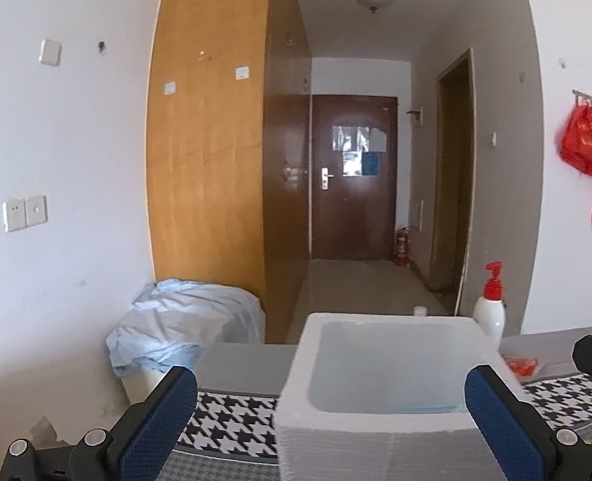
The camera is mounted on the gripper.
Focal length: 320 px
Question: Is it the case that the spot at pixel 245,19 is closer to the camera than the spot at pixel 443,197? Answer yes or no.
Answer: yes

Question: What depth does the camera see the spot at pixel 438,293 at? Use a full sentence.
Answer: Measured from the camera, the spot at pixel 438,293 is 9.1 ft away.

Question: Say the depth of the spot at pixel 221,65. Use a full sentence.
Answer: In camera coordinates, the spot at pixel 221,65 has a depth of 4.3 ft.

Question: Need to know if the spot at pixel 117,351 is further from the camera than the spot at pixel 346,89. Answer yes or no.
Answer: no

Question: Camera-to-spot at pixel 322,156 range? Use a full sentence.
Answer: From the viewpoint of this photo, the spot at pixel 322,156 is 12.4 ft away.

Question: Now find how far the spot at pixel 346,89 is from the spot at pixel 117,351. Reply in plain English.
Answer: Straight-line distance, the spot at pixel 117,351 to the spot at pixel 346,89: 11.9 ft.

